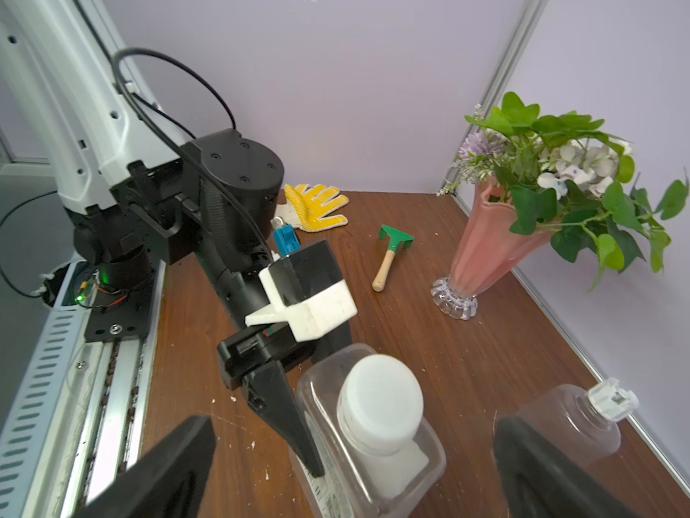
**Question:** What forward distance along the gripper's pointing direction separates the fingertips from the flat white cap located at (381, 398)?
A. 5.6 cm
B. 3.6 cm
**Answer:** B

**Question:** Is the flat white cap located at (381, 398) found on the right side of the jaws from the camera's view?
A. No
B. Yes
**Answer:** B

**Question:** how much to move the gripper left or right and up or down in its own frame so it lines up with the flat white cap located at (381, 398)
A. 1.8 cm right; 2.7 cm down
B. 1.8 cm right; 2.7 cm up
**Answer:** A

